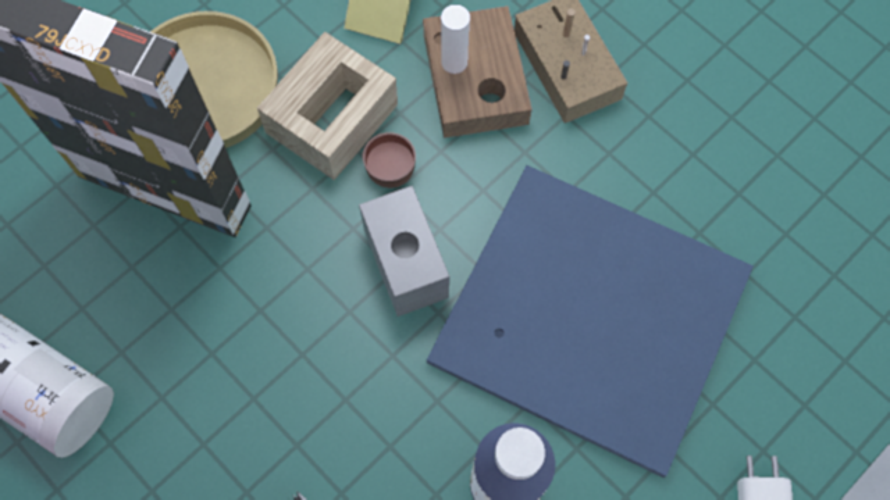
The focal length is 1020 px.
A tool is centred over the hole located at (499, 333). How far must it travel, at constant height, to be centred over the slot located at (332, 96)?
About 23.6 cm.
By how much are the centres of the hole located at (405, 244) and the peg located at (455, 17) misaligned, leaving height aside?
About 18.1 cm.
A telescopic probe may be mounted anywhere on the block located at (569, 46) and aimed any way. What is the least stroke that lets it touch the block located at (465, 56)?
About 0.4 cm.
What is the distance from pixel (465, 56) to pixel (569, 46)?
About 9.5 cm.
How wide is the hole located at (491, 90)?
About 2.4 cm.
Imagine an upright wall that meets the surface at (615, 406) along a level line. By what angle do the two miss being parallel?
About 90 degrees.
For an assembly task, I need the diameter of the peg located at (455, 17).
About 2.2 cm.
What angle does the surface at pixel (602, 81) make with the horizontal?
About 0 degrees.
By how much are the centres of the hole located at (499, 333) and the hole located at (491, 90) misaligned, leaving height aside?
About 20.8 cm.
